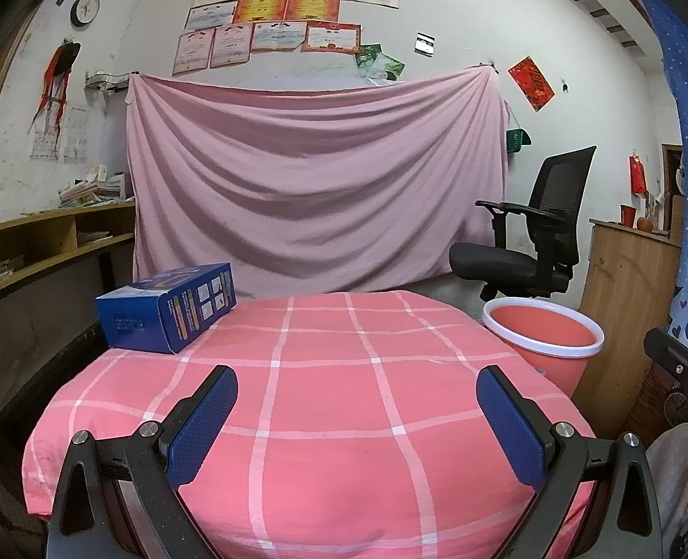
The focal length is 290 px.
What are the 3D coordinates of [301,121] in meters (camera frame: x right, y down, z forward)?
(-0.183, -0.669, 1.061)

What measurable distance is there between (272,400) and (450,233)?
125.2cm

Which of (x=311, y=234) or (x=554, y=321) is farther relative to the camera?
(x=311, y=234)

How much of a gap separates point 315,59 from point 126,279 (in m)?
1.420

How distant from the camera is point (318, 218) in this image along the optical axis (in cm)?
119.3

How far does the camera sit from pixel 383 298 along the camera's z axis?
1.766ft

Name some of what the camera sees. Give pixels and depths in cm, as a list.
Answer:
- pink sheet (315, 178): 113.9 cm
- pink checked cloth (333, 382): 25.7 cm
- blue cardboard box (166, 306): 27.9 cm

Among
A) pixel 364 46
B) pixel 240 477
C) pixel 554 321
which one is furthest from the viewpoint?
pixel 364 46

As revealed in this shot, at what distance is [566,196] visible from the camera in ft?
2.477

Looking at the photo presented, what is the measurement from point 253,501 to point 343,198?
115.8 centimetres

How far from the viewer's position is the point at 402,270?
1311 mm

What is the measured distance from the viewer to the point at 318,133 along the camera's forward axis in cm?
109.7

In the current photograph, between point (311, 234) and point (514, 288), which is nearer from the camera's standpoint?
point (514, 288)

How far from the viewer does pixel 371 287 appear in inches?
51.37

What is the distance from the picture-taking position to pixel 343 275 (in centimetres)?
125.1

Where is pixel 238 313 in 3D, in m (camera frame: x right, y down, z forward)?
(-0.171, 0.054, 0.436)

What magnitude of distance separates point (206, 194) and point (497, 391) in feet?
4.011

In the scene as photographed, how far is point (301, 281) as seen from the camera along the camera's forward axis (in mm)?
1229
